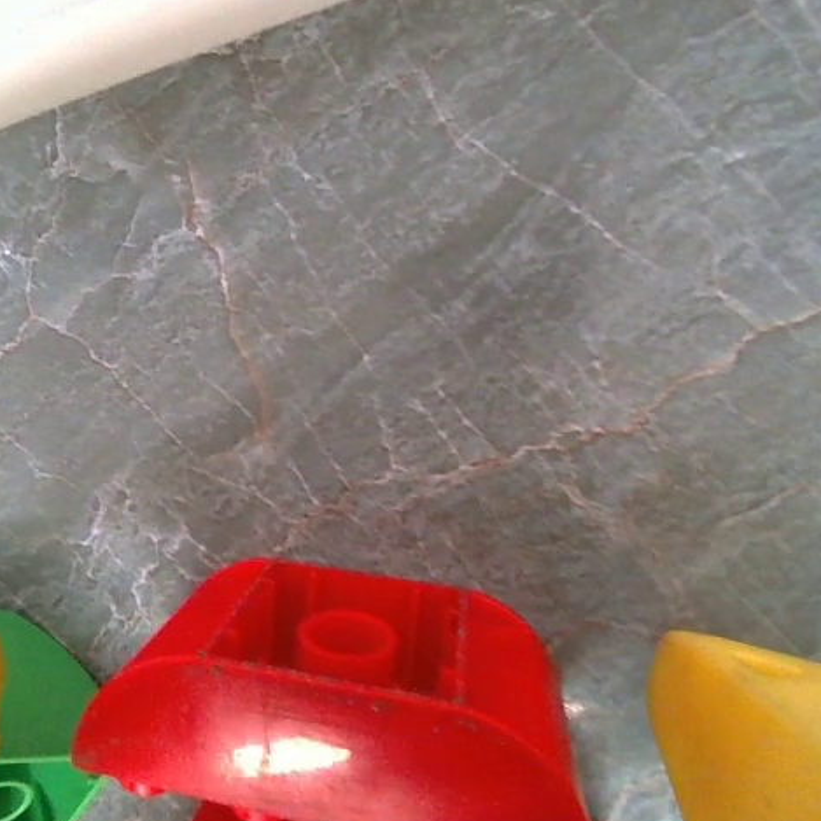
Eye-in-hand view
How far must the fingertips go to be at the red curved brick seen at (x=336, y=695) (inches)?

0.9in

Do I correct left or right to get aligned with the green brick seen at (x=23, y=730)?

Left

